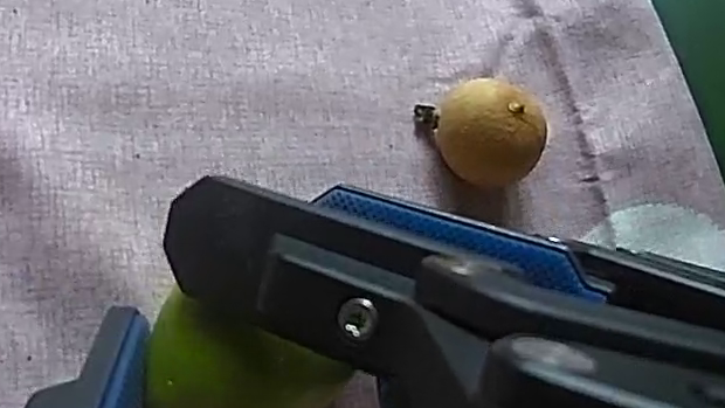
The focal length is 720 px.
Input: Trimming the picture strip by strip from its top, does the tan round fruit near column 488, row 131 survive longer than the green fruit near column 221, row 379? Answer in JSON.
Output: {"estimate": "no"}
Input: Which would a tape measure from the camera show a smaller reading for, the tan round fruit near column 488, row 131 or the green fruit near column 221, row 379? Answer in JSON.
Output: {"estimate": "the green fruit"}
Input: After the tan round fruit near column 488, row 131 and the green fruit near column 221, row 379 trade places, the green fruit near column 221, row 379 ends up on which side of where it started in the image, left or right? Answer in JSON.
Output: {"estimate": "right"}
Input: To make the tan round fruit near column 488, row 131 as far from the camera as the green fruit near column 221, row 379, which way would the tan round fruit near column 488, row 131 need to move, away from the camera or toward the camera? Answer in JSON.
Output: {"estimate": "toward the camera"}
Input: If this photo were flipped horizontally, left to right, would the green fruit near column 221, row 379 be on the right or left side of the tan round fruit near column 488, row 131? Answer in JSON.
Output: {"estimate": "right"}
